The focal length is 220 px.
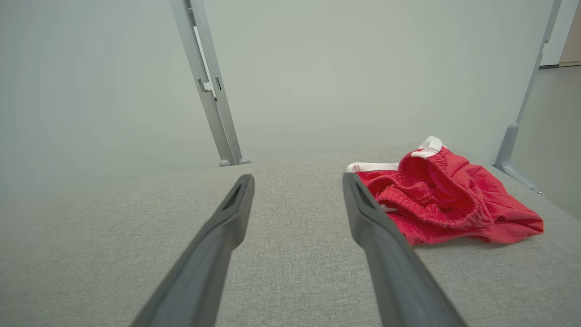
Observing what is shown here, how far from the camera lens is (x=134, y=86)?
2.084ft

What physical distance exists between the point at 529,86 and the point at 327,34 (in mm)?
662

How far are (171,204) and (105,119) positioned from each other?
0.554 metres

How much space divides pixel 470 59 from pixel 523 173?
1.668 feet

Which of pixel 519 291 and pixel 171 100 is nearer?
pixel 519 291

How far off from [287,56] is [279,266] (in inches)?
21.52

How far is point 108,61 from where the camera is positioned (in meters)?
0.601

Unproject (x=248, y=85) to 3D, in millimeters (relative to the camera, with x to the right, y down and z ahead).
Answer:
(-121, -222, 638)

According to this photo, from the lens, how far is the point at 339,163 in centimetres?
40.1

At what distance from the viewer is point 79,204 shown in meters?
0.378

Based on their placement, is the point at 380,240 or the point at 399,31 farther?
the point at 399,31

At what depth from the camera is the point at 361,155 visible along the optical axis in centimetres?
42.0

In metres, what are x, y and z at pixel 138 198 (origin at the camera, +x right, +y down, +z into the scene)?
(-0.253, 0.060, 0.366)

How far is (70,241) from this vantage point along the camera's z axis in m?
0.288

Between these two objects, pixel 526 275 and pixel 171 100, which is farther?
pixel 171 100

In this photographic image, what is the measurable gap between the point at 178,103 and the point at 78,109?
0.312 m

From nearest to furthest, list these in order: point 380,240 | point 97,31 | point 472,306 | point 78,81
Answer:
point 380,240 → point 472,306 → point 97,31 → point 78,81

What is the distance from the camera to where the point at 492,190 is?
9.67 inches

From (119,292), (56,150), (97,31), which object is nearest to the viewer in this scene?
(119,292)

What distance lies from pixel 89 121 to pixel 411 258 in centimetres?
91.5

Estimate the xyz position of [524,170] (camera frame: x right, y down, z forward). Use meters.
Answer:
(0.867, 0.030, 0.803)

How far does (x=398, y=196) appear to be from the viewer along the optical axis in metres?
0.232

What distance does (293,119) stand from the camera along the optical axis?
68.8 cm
